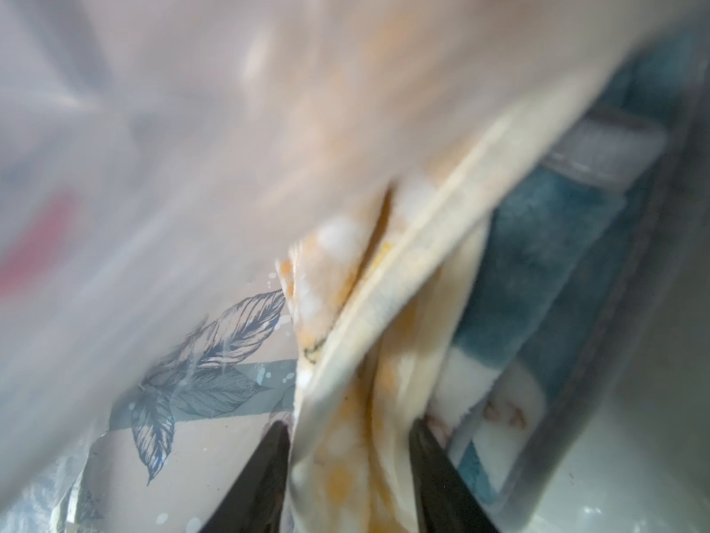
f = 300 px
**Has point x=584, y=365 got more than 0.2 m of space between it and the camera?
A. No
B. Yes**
A.

